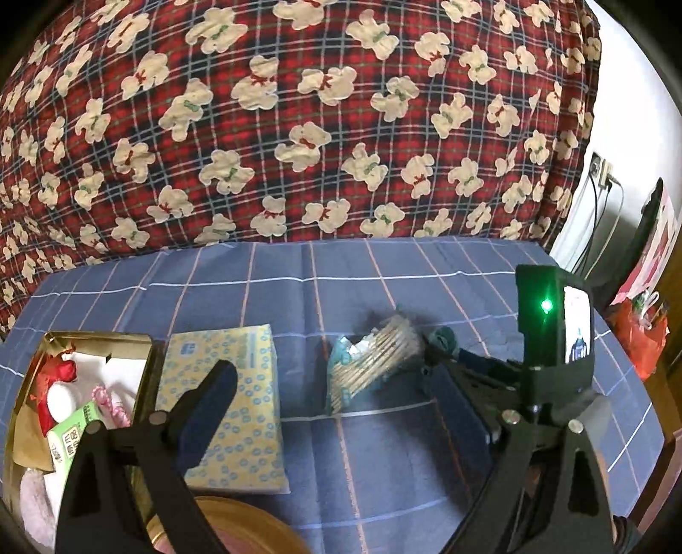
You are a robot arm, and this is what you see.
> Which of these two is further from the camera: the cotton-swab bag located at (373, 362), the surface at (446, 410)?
Between the cotton-swab bag located at (373, 362) and the surface at (446, 410), the one lying at greater depth is the cotton-swab bag located at (373, 362).
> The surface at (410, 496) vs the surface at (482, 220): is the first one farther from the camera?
no
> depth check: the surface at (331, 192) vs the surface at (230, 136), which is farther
Of the pair the surface at (331, 192) and the surface at (230, 136), the one farther out is the surface at (331, 192).
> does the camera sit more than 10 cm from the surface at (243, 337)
yes
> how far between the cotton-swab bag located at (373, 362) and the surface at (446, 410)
The real-world distance between the cotton-swab bag located at (373, 362) and the surface at (446, 410) is approximately 12.9 cm.
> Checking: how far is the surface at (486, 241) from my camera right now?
The z-distance from the camera to the surface at (486, 241) is 45.3 cm.
